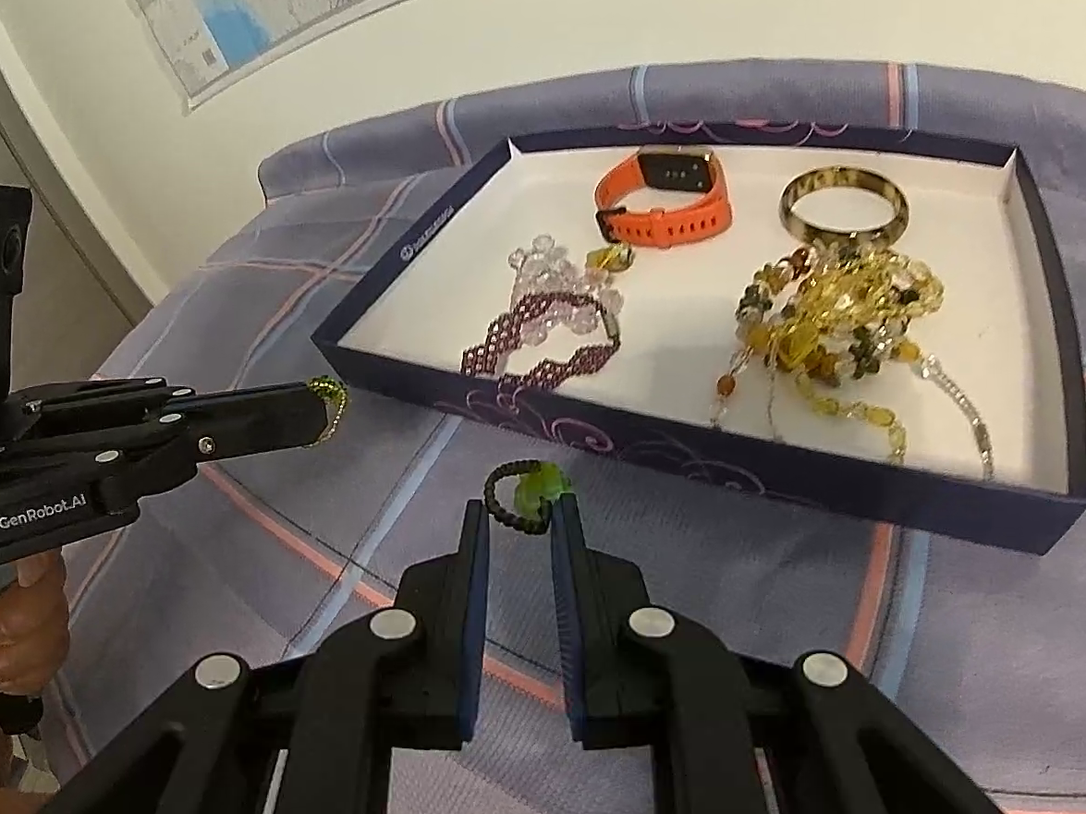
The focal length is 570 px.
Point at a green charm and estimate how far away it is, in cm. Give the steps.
Pixel: (536, 490)
Edges: (514, 510), (561, 470)
Size in the image = √((561 − 514)² + (510 − 470)²) = 62 px
Real size ≈ 1.5 cm
Distance = focal length × real size ÷ size in the image = 570 × 1.5 ÷ 62 = 13.8 cm
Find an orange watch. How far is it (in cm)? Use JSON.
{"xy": [679, 169], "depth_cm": 26.5}
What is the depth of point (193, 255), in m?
1.00
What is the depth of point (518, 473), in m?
0.14
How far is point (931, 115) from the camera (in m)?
0.23
